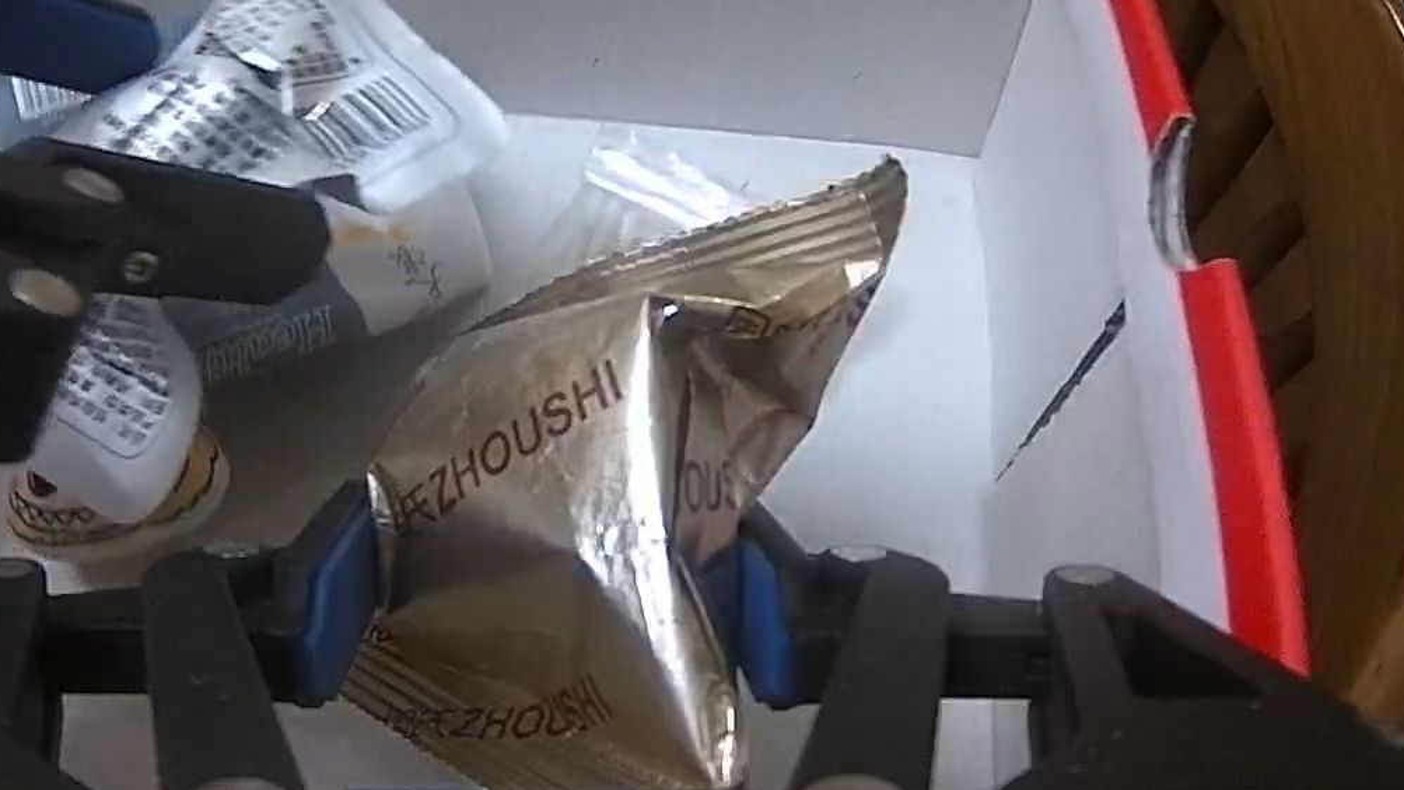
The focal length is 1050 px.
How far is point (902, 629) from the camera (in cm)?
8.0
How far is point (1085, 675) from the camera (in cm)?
6.8
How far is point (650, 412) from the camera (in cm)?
11.1
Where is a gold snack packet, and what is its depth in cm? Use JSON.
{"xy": [569, 465], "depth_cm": 11.2}
